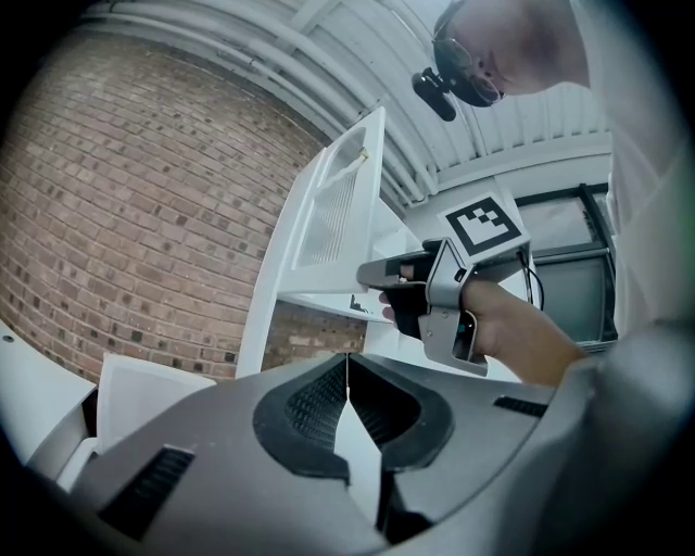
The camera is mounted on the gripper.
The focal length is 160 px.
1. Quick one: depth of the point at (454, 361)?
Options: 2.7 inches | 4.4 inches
4.4 inches
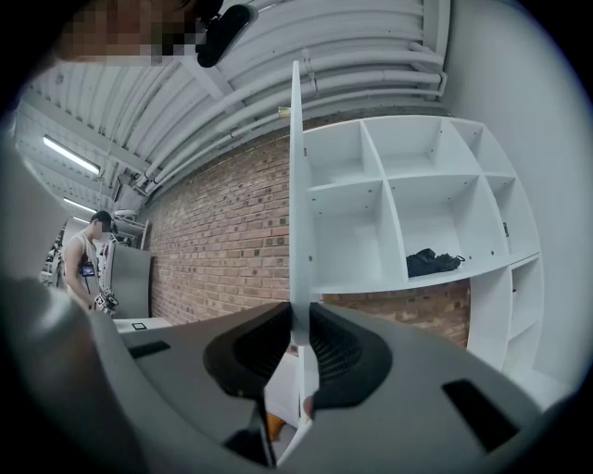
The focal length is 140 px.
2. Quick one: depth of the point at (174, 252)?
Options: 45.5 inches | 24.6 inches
45.5 inches
